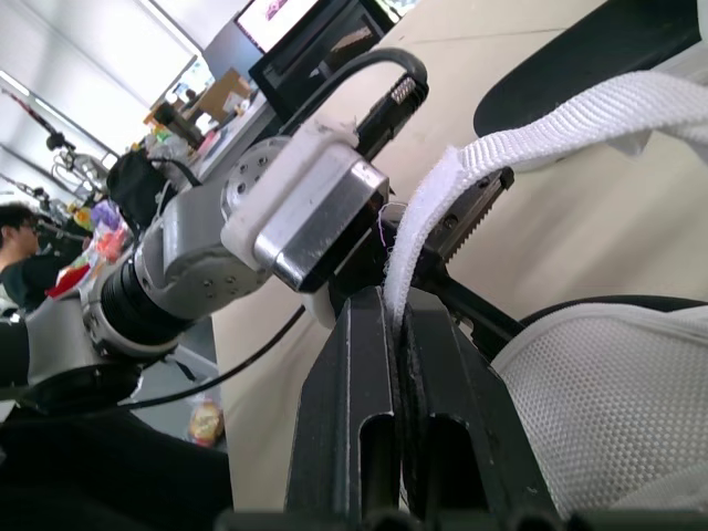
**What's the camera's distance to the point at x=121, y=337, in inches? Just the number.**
10.5

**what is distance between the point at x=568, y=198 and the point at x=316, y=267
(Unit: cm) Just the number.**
15.8

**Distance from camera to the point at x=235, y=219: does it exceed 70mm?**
yes

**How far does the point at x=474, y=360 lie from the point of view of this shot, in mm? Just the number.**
70

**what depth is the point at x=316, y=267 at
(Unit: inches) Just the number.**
4.6

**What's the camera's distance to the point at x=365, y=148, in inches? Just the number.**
5.4

